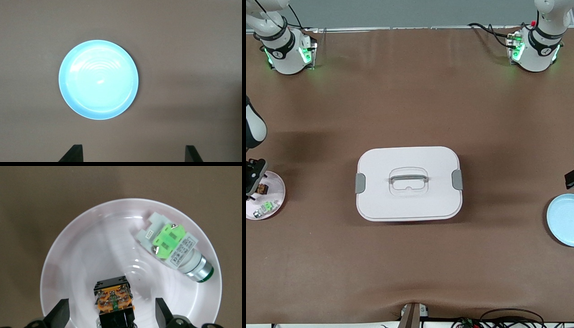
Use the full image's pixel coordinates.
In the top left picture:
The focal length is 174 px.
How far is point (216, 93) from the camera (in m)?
0.430
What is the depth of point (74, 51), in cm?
39.9
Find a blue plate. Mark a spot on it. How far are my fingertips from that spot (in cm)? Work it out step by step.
Where the fingertips would meet: pixel (134, 155), depth: about 16.4 cm
Blue plate: pixel (98, 79), depth: about 41.7 cm
Forward = object depth - fingertip depth = 41.7 - 16.4 = 25.3 cm
Right of the fingertips: about -10.0 cm
Down from the fingertips: about -8.5 cm
Total distance = sqrt(forward^2 + right^2 + down^2) = sqrt(25.3^2 + (-10.0)^2 + (-8.5)^2) = 28.5 cm
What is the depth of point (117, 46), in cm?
39.8
